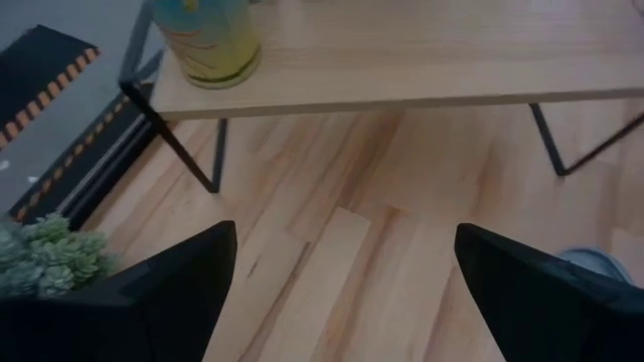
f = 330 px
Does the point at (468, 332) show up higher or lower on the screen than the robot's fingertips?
The point at (468, 332) is lower in the shot.
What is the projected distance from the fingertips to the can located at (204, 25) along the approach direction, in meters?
About 0.132 m, forward only.
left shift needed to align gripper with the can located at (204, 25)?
Yes
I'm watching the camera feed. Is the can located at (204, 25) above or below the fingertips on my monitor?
In the photo, the can located at (204, 25) is above the fingertips.
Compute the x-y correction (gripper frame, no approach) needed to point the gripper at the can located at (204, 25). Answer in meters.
Move 0.087 m to the left and 0.080 m up.
